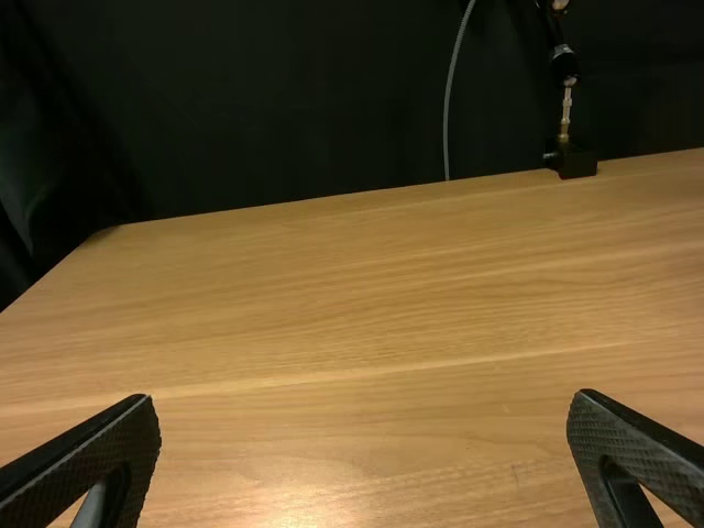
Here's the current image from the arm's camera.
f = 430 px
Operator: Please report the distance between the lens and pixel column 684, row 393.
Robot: about 25.8 centimeters
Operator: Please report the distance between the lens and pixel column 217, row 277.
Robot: about 46.1 centimeters
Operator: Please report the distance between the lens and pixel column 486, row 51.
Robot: about 60.2 centimeters
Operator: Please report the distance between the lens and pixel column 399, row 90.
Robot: about 62.7 centimeters
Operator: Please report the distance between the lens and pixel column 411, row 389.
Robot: about 29.0 centimeters
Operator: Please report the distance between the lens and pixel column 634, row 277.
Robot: about 36.1 centimeters
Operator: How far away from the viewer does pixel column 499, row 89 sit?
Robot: about 62.5 centimeters
